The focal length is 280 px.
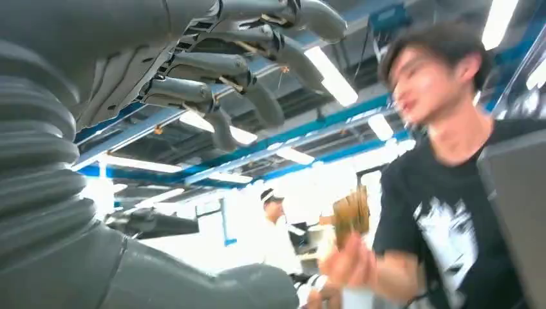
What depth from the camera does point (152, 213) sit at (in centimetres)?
57.0

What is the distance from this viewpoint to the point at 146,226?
55.4 cm

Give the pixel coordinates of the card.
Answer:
[350, 214]
